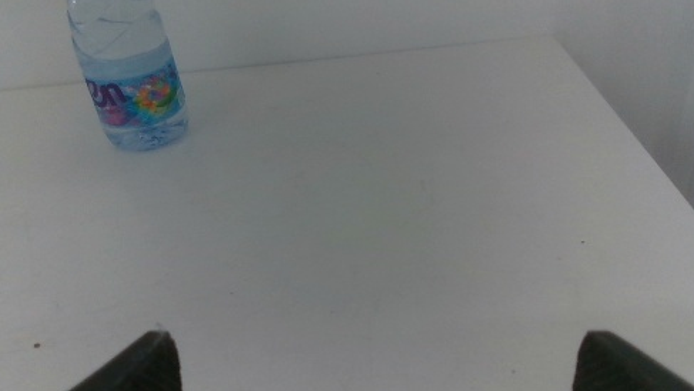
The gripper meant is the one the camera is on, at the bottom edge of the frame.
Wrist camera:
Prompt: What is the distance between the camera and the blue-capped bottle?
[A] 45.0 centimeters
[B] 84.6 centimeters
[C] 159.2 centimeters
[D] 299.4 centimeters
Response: A

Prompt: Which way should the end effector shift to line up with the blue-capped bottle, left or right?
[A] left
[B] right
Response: A

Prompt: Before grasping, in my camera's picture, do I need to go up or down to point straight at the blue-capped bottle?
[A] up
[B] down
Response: A

